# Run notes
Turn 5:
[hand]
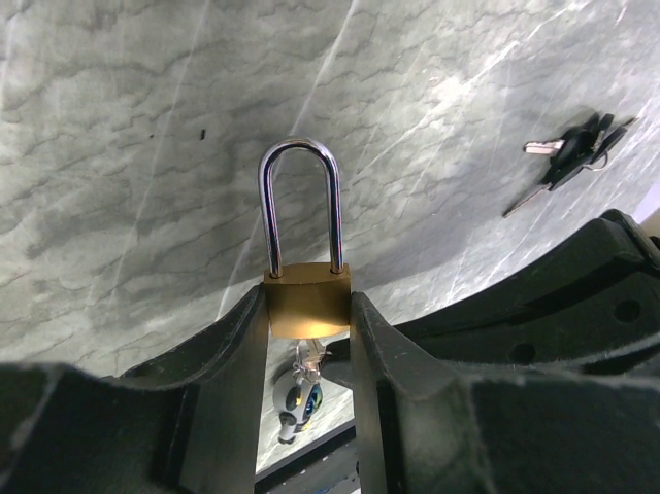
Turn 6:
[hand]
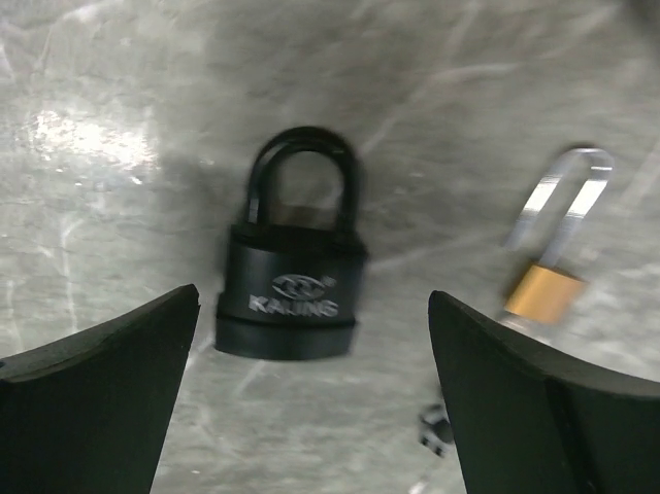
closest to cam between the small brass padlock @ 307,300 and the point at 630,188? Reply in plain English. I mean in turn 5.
Looking at the small brass padlock @ 307,300 and the point at 630,188, what sits nearer the lens is the small brass padlock @ 307,300.
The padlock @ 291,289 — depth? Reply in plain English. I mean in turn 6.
The camera is separated from the padlock @ 291,289 by 14.8 cm.
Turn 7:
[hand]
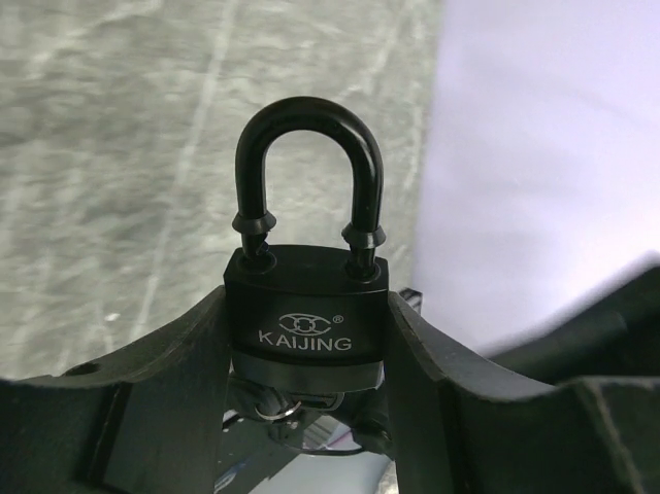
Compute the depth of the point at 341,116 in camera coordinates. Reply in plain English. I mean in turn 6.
The point at 341,116 lies at roughly 14.6 cm from the camera.
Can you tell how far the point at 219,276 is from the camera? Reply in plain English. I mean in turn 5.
The point at 219,276 sits 15.0 cm from the camera.
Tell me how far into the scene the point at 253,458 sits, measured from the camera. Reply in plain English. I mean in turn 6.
The photo places the point at 253,458 at a depth of 23.4 cm.
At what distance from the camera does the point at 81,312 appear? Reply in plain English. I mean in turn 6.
In camera coordinates, the point at 81,312 has a depth of 17.1 cm.
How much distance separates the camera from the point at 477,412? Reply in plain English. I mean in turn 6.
Judging by eye, the point at 477,412 is 10.0 cm from the camera.
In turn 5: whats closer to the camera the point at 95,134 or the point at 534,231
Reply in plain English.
Between the point at 95,134 and the point at 534,231, the one more in the foreground is the point at 95,134.
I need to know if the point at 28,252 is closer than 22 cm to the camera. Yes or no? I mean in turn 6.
yes
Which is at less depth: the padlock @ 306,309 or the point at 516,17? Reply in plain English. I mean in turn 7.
Of the padlock @ 306,309 and the point at 516,17, the lower depth value goes to the padlock @ 306,309.
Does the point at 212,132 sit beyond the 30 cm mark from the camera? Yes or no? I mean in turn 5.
no
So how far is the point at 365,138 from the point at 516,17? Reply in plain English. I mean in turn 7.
Straight-line distance, the point at 365,138 to the point at 516,17: 62.2 cm.
